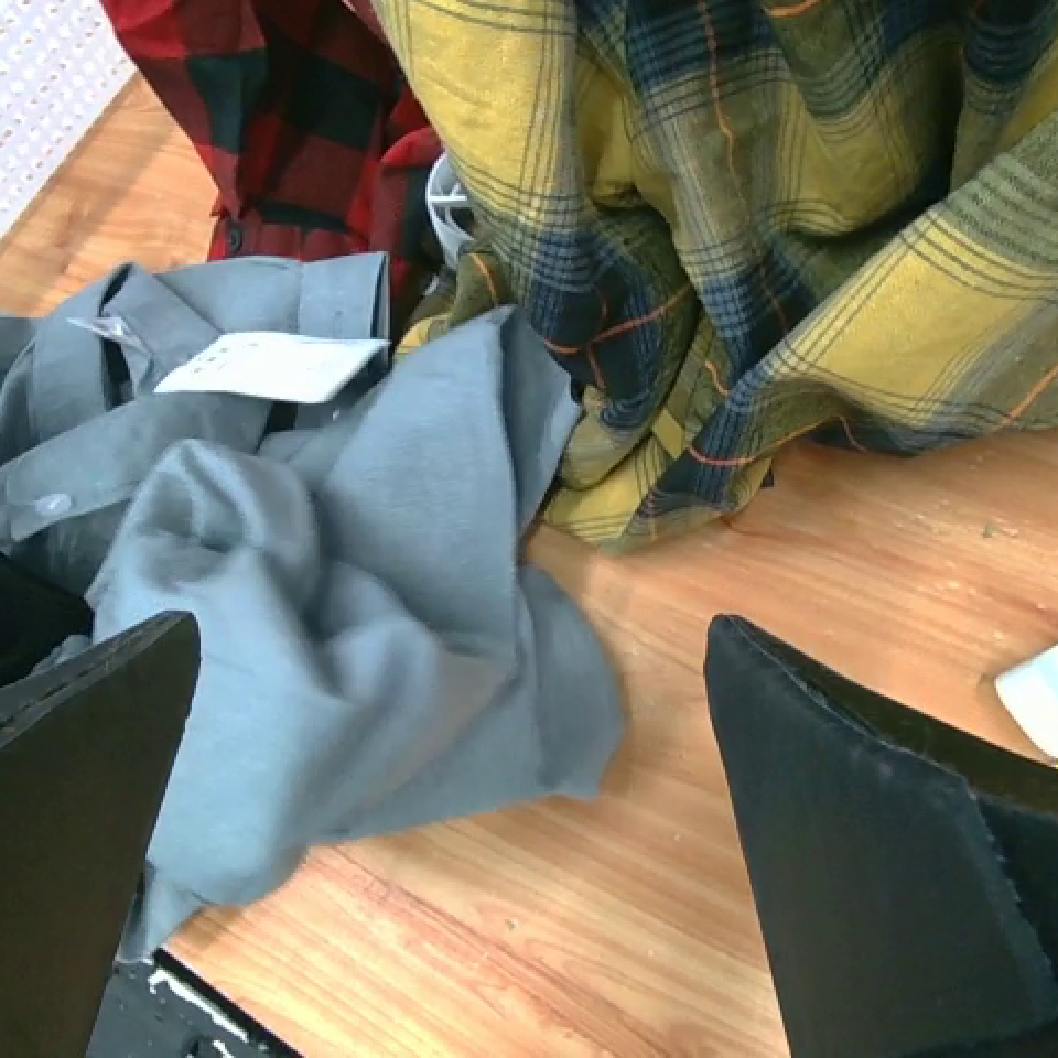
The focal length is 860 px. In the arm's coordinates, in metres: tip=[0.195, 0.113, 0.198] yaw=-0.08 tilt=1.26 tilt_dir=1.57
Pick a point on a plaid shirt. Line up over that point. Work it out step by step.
Plaid shirt: at (287, 93)
Going straight down, the gripper lands at: (595, 755)
Gap right in the image ≈ -0.109 m
Gap up in the image ≈ 0.273 m
Image right, in the arm's axes = (cos(yaw), sin(yaw)) = (cos(-0.08), sin(-0.08)) = (0.997, -0.080)
Image up, in the arm's axes = (-sin(yaw), cos(yaw)) = (0.080, 0.997)
Move = gap right · image right + gap up · image up = -0.109 · (0.997, -0.080) + 0.273 · (0.080, 0.997) = (-0.087, 0.281) m
Target = tip + move = (0.195, 0.113) + (-0.087, 0.281) = (0.108, 0.394) m
Distance to move = √((-0.087)² + 0.281²) = 0.294 m
Lined up already (within 0.02 m)? 0.294 ≥ 0.02, so no
